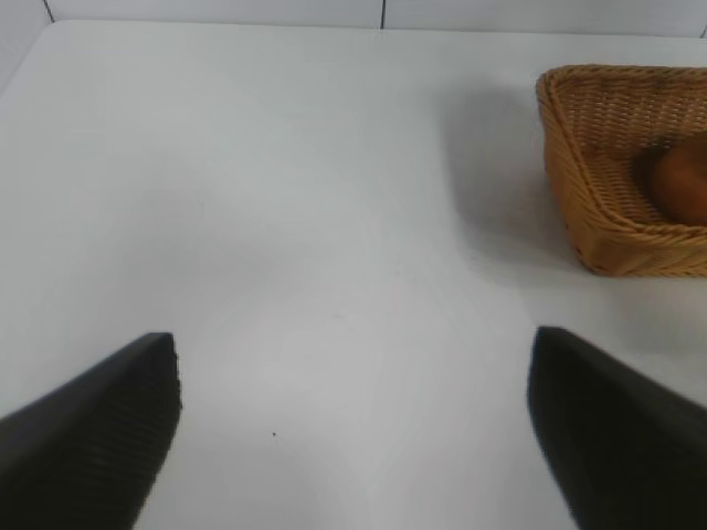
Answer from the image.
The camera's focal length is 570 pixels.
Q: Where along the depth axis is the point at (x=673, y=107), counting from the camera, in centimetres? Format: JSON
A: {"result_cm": 51.5}
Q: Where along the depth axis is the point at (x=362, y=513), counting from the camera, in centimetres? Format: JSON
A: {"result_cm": 33.8}
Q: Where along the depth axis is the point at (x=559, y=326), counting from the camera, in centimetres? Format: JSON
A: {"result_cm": 43.0}
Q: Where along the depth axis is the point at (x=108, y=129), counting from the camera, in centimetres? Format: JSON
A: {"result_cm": 55.7}
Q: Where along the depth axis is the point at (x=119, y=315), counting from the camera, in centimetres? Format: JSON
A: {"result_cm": 42.1}
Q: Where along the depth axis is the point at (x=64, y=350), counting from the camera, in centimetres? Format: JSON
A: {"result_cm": 40.0}
